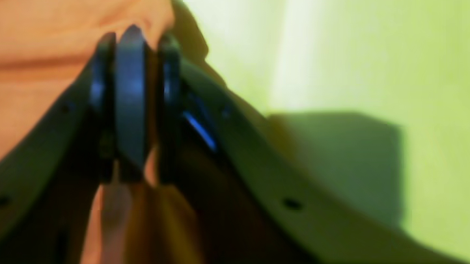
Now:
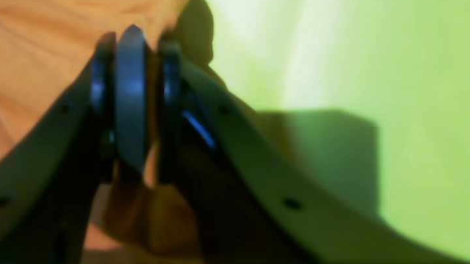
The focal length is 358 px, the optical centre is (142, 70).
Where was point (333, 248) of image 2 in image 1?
on the gripper
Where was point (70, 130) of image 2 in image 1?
on the gripper
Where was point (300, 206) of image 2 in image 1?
on the gripper
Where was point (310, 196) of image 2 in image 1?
on the gripper
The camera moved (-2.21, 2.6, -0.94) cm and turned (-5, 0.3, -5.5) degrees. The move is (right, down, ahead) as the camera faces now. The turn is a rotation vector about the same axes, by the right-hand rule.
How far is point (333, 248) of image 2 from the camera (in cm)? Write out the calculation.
Same point in image 1: it moves with the camera, so can't triangulate
Estimated depth ~ 4.8 cm
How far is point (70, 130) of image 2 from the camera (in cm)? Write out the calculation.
Same point in image 1: it moves with the camera, so can't triangulate
Estimated depth ~ 7.6 cm
